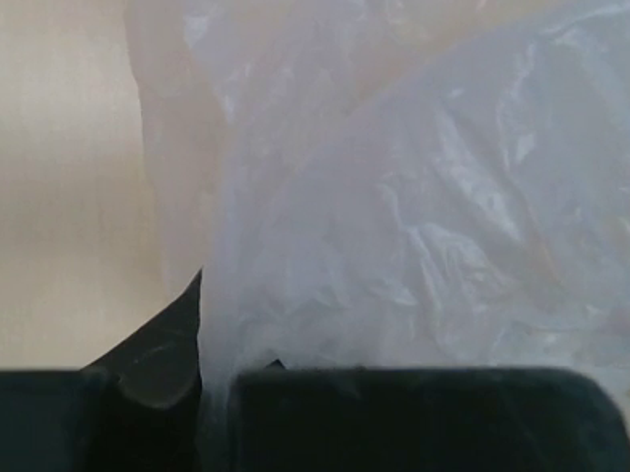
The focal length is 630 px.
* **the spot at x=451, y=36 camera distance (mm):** 233
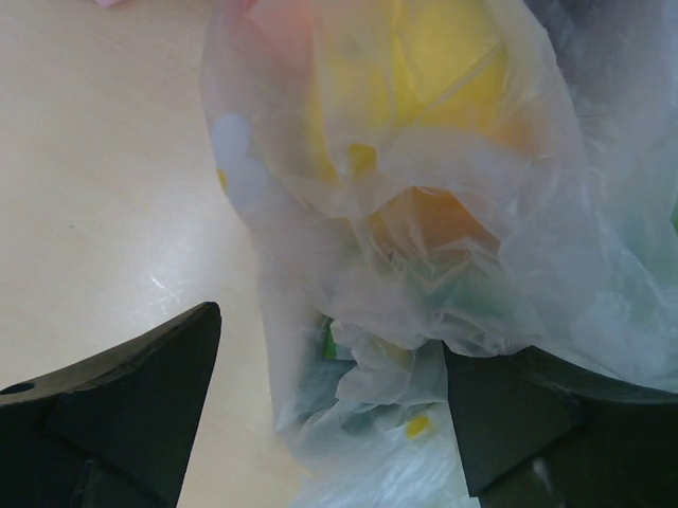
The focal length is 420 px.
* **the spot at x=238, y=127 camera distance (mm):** 181
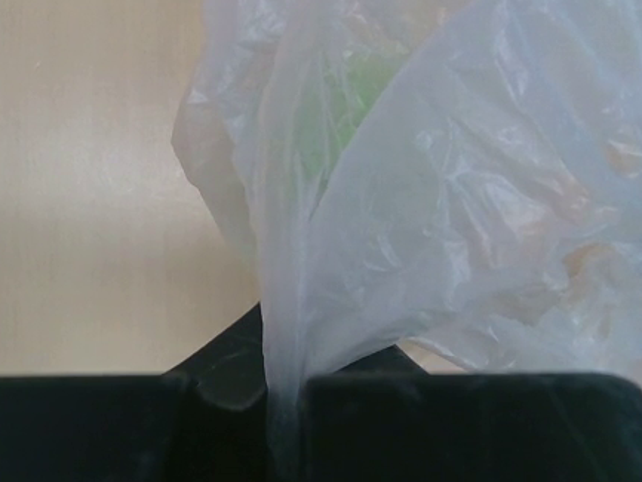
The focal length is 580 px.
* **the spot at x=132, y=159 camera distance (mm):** 260
